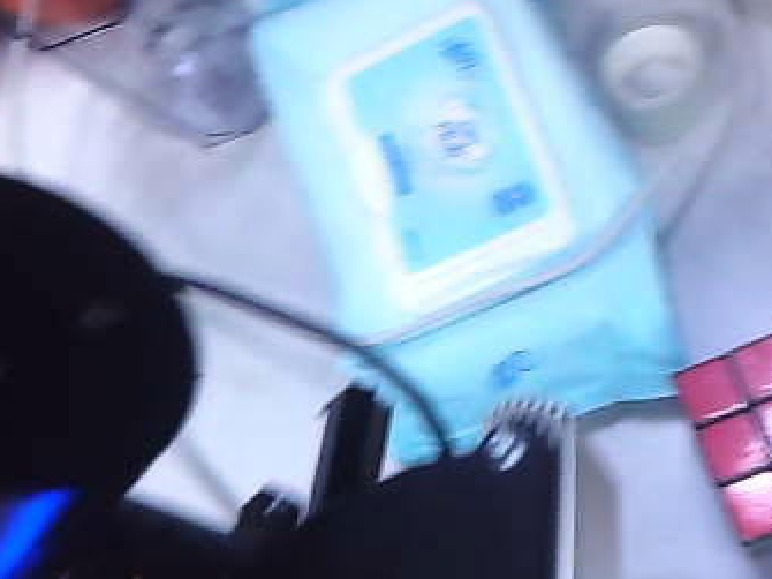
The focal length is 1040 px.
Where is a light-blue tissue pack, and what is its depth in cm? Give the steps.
Pixel: (457, 155)
Opposite edges: (317, 223), (611, 128)
Size in pixels = √((611 - 317)² + (223 - 128)²) = 309 px
Physical size ≈ 11.9 cm
Distance from the camera = focal length · physical size / size in pixels = 1040 · 11.9 / 309 = 40.1 cm
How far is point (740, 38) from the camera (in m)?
0.415
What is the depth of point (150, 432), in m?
0.168
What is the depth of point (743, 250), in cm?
39.4
